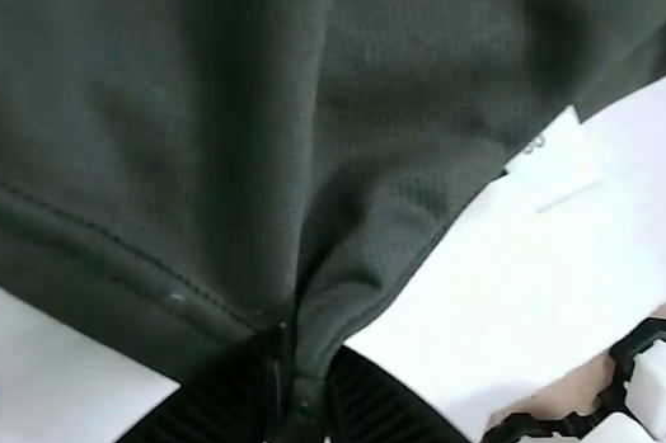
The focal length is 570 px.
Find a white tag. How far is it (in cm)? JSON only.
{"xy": [554, 168], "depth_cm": 14.5}
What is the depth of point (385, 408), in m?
0.11
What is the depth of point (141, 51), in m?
0.10
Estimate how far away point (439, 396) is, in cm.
18.4
